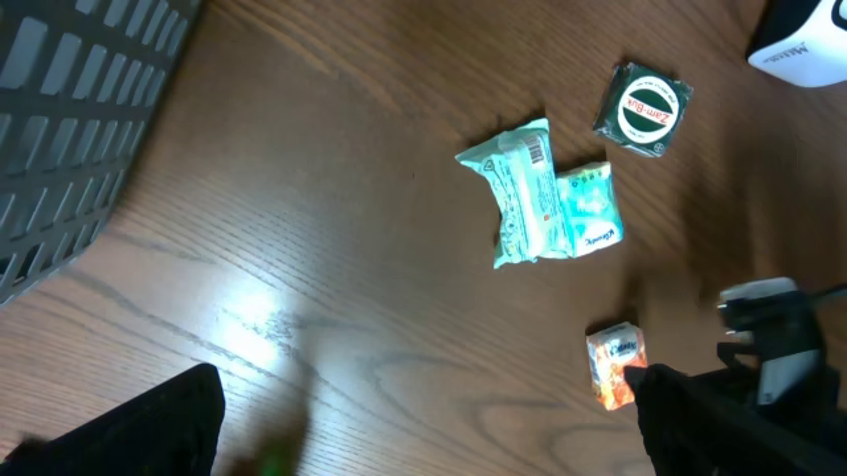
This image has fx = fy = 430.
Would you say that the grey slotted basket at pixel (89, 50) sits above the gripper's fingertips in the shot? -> yes
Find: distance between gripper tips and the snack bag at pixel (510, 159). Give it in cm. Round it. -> 28cm
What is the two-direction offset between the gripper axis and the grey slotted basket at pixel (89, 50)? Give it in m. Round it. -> 0.16m to the left, 0.06m up
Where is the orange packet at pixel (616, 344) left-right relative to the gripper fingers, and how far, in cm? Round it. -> 18cm to the right
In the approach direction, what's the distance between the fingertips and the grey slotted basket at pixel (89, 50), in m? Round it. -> 0.15m
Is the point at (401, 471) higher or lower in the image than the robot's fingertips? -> lower
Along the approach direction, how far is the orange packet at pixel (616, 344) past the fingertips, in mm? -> 250mm
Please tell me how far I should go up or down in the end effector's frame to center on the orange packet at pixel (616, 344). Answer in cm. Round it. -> 20cm down
